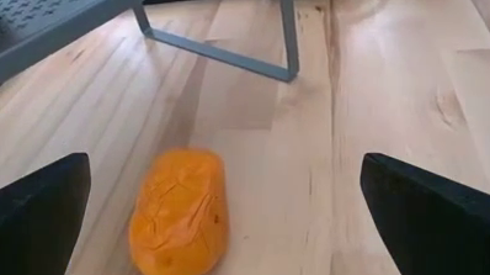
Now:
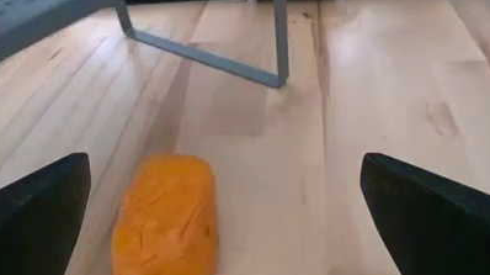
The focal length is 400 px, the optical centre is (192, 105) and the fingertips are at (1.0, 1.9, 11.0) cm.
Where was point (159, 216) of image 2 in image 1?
[171, 206]
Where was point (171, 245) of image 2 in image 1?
[182, 232]
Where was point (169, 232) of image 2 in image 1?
[179, 220]
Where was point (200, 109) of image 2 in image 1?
[214, 104]
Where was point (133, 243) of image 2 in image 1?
[147, 230]
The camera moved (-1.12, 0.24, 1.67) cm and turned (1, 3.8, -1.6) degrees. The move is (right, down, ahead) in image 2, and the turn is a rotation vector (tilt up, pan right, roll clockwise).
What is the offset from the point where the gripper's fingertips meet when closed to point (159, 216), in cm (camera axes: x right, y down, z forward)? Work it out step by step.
In image 1: (171, 206)
Lens distortion: small
With the camera's turn undone = (171, 206) rotated by (-1, -3.8, 1.6) degrees = (141, 213)
Shift in x = 141 − 159 = -18 px
Pixels from centre = 141 − 192 = -51 px
Depth = (focal length × move right − pixels from centre × move ahead) ÷ shift = (400 × (-1.12) − (-51) × 1.67) ÷ (-18) = (-448 − (-85.17)) ÷ (-18) = -362.83 ÷ (-18) = 20.2 cm
Right of the camera = (x − centre x) × depth ÷ focal length = (159 − 192) × 20.2 ÷ 400 = -1.7 cm
Down from the camera = (y − centre y) × depth ÷ focal length = (216 − 105) × 20.2 ÷ 400 = 5.6 cm
From the fingertips = (right, down, depth) − fingertips = (-1.7, 5.6, 20.2) − (1.0, 1.9, 11.0) = (-2.7, 3.7, 9.2) cm
Between the fingers? no
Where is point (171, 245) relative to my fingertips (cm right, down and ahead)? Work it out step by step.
In image 1: (182, 232)
Lens distortion: small
With the camera's turn undone = (182, 232) rotated by (-1, -3.8, 1.6) degrees = (152, 240)
Shift in x = 152 − 171 = -19 px
Pixels from centre = 152 − 192 = -40 px
Depth = (focal length × move right − pixels from centre × move ahead) ÷ shift = (400 × (-1.12) − (-40) × 1.67) ÷ (-19) = (-448 − (-66.8)) ÷ (-19) = -381.2 ÷ (-19) = 20.1 cm
Right of the camera = (x − centre x) × depth ÷ focal length = (171 − 192) × 20.1 ÷ 400 = -1.1 cm
Down from the camera = (y − centre y) × depth ÷ focal length = (245 − 105) × 20.1 ÷ 400 = 7.0 cm
From the fingertips = (right, down, depth) − fingertips = (-1.1, 7.0, 20.1) − (1.0, 1.9, 11.0) = (-2.1, 5.1, 9.1) cm
Between the fingers? no
